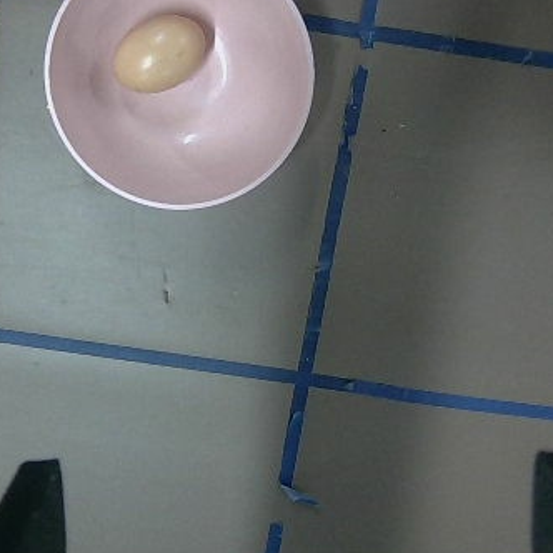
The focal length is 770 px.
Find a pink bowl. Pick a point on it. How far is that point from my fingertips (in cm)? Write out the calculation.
Where the fingertips would meet: pixel (292, 477), depth ≈ 16.0 cm
Pink bowl: pixel (189, 147), depth ≈ 49.2 cm
Ahead = object depth - fingertip depth = 49.2 - 16.0 = 33.2 cm
Right of the fingertips ≈ -4.2 cm
Down from the fingertips ≈ -9.0 cm
Total distance = √(ahead² + right² + down²) = √(33.2² + (-4.2)² + (-9.0)²) = 34.7 cm
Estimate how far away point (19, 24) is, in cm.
49.0
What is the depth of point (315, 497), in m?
0.552
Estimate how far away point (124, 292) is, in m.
0.523
